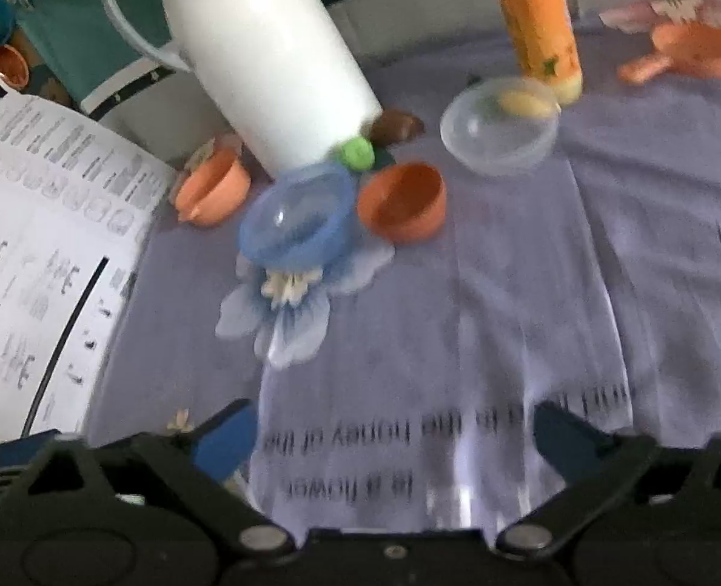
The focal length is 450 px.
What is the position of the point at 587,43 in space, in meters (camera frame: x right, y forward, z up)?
(0.229, 0.368, 0.259)

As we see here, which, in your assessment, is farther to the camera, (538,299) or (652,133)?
(652,133)

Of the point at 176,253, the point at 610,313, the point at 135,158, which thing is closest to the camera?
the point at 610,313

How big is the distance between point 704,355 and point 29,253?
703 mm

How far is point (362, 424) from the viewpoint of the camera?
261 mm

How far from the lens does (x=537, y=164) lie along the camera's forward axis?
1.021 ft

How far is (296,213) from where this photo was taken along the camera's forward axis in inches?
16.34

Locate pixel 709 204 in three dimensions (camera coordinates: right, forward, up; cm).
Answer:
(22.2, 22.1, 5.8)

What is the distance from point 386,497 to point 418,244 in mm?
179

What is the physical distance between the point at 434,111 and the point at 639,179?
0.22 m

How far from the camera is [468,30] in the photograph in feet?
1.36

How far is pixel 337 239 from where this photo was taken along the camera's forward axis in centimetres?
32.9

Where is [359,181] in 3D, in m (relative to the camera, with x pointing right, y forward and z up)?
(-0.002, 0.404, 0.102)

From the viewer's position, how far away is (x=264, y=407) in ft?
0.99

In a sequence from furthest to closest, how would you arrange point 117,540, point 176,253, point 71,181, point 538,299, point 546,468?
point 71,181 → point 176,253 → point 538,299 → point 546,468 → point 117,540

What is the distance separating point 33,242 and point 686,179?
0.72 m

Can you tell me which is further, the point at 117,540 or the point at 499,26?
the point at 499,26

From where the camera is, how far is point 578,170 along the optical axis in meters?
0.29

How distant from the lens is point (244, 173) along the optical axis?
19.26 inches

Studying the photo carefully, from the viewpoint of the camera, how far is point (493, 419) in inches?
8.81

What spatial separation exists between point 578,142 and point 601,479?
30.7 cm

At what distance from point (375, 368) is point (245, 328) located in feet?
0.44

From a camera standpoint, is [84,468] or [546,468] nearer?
[84,468]
